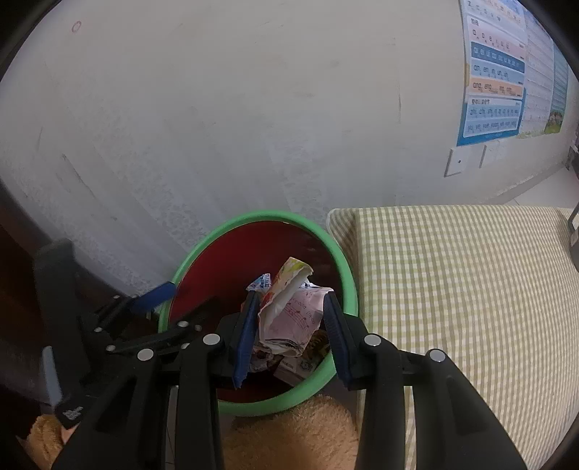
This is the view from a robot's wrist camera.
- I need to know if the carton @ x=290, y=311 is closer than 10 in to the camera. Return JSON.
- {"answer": true}
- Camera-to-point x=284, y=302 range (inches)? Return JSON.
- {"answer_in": 4.7}
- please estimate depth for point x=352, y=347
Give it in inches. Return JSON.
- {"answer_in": 2.9}
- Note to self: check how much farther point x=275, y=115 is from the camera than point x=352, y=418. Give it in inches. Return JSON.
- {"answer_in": 5.4}
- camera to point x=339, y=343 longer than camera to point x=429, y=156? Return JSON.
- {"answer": false}
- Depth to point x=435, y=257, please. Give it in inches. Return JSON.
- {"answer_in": 8.8}
